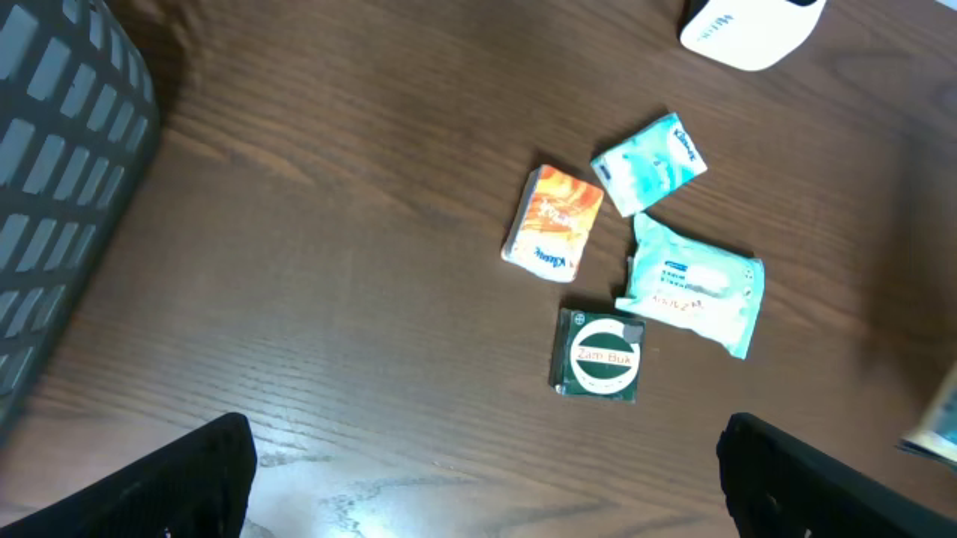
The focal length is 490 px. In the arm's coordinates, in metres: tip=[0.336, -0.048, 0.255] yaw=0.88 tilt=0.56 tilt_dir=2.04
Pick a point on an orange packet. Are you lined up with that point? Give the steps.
Orange packet: at (559, 203)
Where the gripper would land: (391, 335)
Gap right in the image ≈ 0.116 m
Gap up in the image ≈ 0.096 m
Image right, in the arm's axes = (cos(yaw), sin(yaw)) = (cos(0.88), sin(0.88)) = (0.637, 0.771)
Image up, in the arm's axes = (-sin(yaw), cos(yaw)) = (-0.771, 0.637)
Move = gap right × image right + gap up × image up = 0.116 × (0.637, 0.771) + 0.096 × (-0.771, 0.637) = (0.000, 0.151) m
New position = tip + move = (0.336, -0.048) + (0.000, 0.151) = (0.336, 0.103) m
Distance to move = √(0.000² + 0.151²) = 0.151 m
Lined up (within 0.02 m)? 0.151 ≥ 0.02, so no
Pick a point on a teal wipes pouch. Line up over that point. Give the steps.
Teal wipes pouch: at (696, 284)
Where the gripper would land: (391, 335)
Gap right in the image ≈ 0.225 m
Gap up in the image ≈ 0.038 m
Image right, in the arm's axes = (cos(yaw), sin(yaw)) = (cos(0.88), sin(0.88)) = (0.637, 0.771)
Image up, in the arm's axes = (-sin(yaw), cos(yaw)) = (-0.771, 0.637)
Move = gap right × image right + gap up × image up = 0.225 × (0.637, 0.771) + 0.038 × (-0.771, 0.637) = (0.114, 0.198) m
New position = tip + move = (0.336, -0.048) + (0.114, 0.198) = (0.450, 0.150) m
Distance to move = √(0.114² + 0.198²) = 0.228 m
Lined up before the move (within 0.02 m)? 0.228 ≥ 0.02, so no
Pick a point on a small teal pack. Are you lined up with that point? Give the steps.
Small teal pack: at (652, 163)
Where the gripper would land: (391, 335)
Gap right in the image ≈ 0.191 m
Gap up in the image ≈ 0.130 m
Image right, in the arm's axes = (cos(yaw), sin(yaw)) = (cos(0.88), sin(0.88)) = (0.637, 0.771)
Image up, in the arm's axes = (-sin(yaw), cos(yaw)) = (-0.771, 0.637)
Move = gap right × image right + gap up × image up = 0.191 × (0.637, 0.771) + 0.130 × (-0.771, 0.637) = (0.021, 0.230) m
New position = tip + move = (0.336, -0.048) + (0.021, 0.230) = (0.357, 0.182) m
Distance to move = √(0.021² + 0.230²) = 0.231 m
Lined up (within 0.02 m)? 0.231 ≥ 0.02, so no
